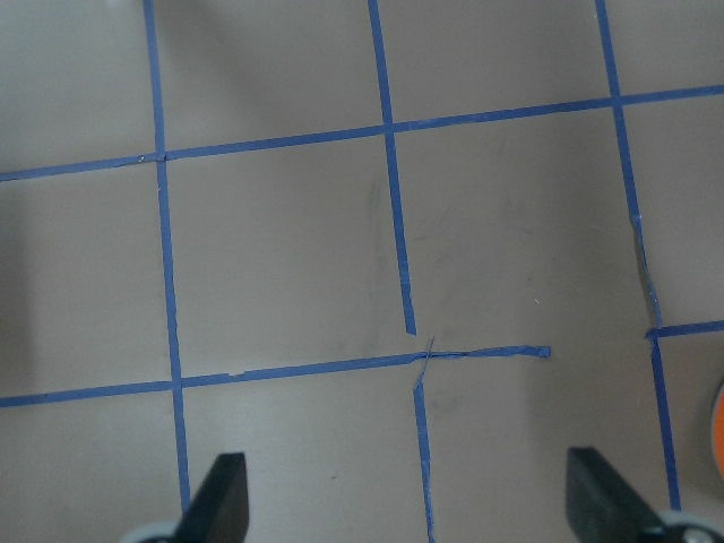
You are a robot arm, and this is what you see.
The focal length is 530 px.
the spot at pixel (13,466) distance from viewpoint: 53.6 cm
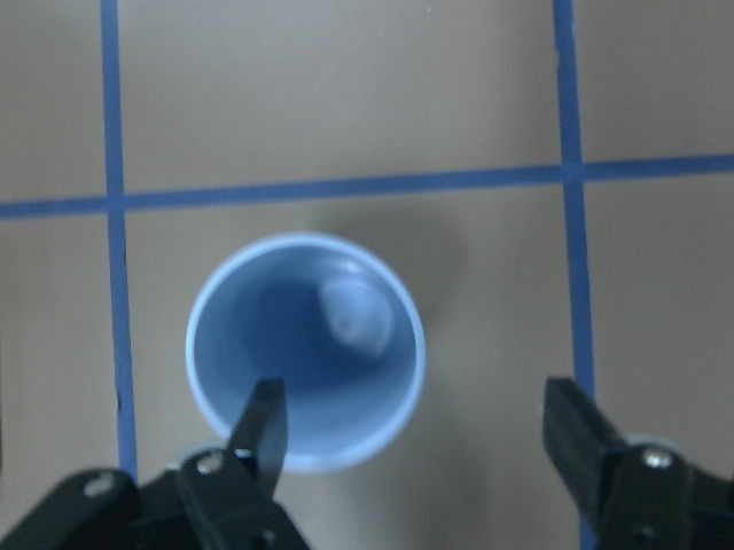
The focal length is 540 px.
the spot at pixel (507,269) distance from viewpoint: 27.0 cm
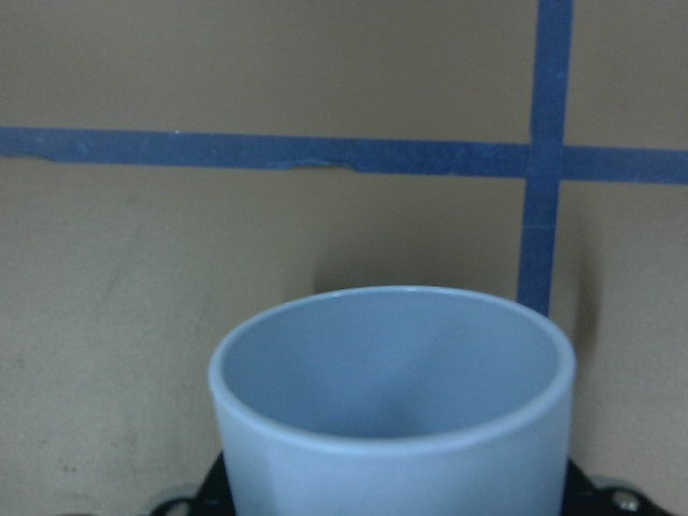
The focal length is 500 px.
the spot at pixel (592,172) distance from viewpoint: 14.8 cm
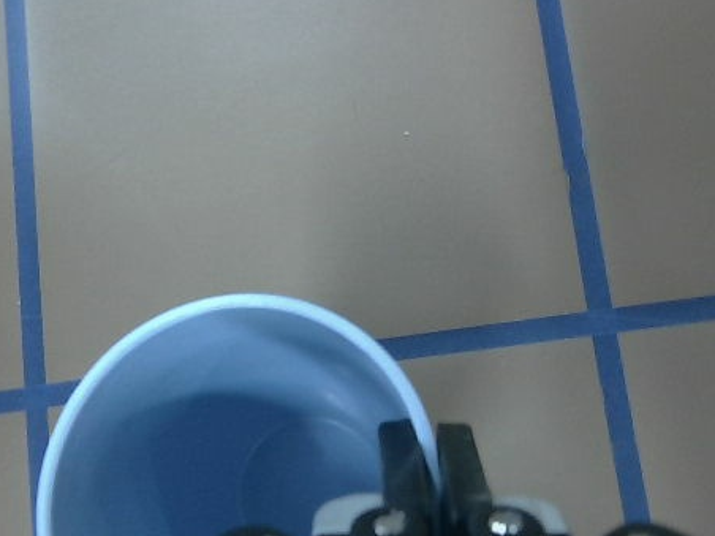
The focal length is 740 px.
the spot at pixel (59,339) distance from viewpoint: 31.4 cm
